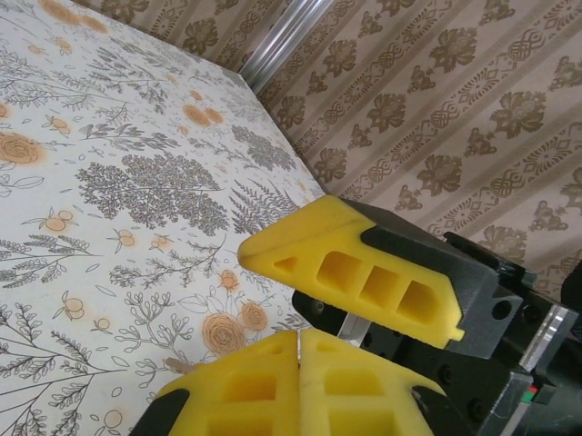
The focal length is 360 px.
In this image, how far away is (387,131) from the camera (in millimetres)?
606

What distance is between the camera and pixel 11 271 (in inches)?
7.83

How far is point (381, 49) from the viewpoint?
606mm

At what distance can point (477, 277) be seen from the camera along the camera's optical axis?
90mm

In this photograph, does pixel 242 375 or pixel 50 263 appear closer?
pixel 242 375

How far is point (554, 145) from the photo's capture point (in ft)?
1.585

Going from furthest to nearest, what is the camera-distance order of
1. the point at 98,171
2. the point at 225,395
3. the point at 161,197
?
the point at 161,197 > the point at 98,171 > the point at 225,395

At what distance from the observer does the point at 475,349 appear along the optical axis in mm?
96

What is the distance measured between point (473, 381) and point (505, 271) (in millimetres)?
37

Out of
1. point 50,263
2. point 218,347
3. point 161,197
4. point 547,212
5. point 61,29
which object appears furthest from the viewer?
point 547,212

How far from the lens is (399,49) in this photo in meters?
0.589

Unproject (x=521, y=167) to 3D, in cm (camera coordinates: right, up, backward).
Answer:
(32.6, 7.3, -50.4)

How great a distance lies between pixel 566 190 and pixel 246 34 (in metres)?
0.580

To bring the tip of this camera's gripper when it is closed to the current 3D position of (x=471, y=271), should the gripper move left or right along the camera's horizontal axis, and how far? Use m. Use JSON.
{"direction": "right", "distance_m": 0.043}

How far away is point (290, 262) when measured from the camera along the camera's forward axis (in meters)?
0.096

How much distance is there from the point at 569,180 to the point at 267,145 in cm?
43.1

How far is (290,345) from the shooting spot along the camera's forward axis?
0.266ft

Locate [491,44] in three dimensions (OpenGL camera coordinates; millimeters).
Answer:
(291, 258, -517)

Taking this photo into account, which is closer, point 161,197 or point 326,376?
point 326,376

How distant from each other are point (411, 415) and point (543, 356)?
2.87 inches

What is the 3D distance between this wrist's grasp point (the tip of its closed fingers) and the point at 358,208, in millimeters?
43

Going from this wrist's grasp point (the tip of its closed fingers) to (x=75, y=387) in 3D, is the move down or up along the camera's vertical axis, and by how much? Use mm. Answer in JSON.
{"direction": "down", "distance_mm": 55}

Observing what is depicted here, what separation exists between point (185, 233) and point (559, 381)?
274 millimetres

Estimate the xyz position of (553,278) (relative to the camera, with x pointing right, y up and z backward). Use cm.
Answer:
(36.1, -8.3, -48.8)

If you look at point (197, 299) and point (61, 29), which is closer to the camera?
point (197, 299)

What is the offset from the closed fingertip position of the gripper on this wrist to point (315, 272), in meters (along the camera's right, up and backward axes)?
(0.004, 0.020, -0.001)

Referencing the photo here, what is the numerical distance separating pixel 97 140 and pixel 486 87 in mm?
523
